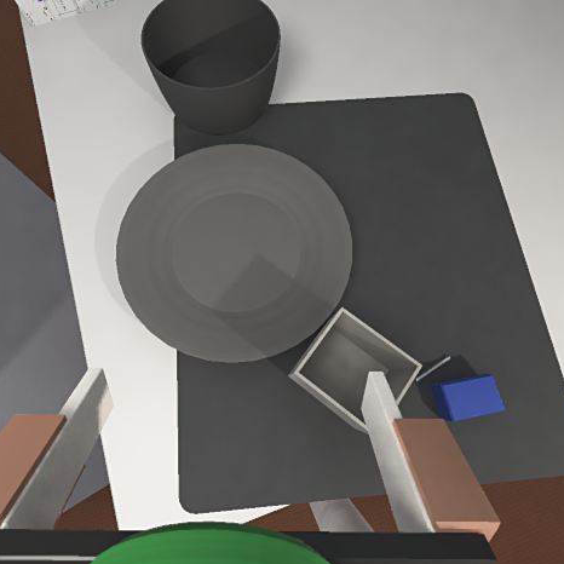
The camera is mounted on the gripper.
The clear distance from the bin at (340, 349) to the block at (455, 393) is 3.5 centimeters.
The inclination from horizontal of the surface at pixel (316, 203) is 21 degrees.
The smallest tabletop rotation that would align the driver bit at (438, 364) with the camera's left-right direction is 32 degrees.
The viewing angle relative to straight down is 18 degrees.
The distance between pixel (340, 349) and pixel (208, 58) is 37.2 centimeters.
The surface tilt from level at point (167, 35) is 84 degrees.
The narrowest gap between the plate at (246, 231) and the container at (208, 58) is 2.5 centimeters.
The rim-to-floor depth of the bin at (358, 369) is 5.9 centimeters.
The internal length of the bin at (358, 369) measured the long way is 6.7 centimeters.
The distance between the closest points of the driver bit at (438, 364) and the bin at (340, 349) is 2.1 centimeters.
